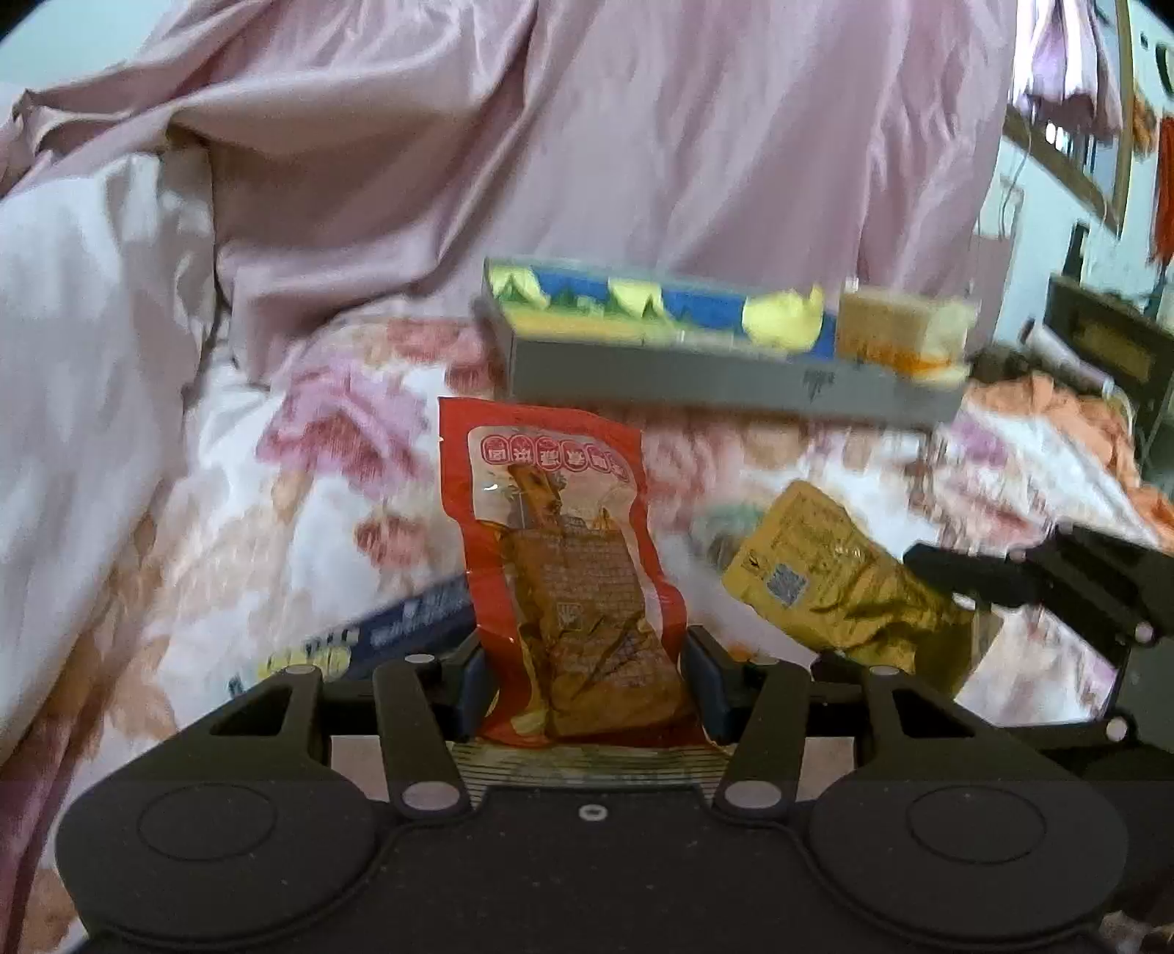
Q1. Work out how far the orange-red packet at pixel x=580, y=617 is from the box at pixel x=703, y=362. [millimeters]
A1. 188

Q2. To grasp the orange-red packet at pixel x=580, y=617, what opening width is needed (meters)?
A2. 0.050

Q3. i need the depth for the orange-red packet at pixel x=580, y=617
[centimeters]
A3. 13.0

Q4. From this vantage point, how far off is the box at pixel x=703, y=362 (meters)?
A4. 0.276

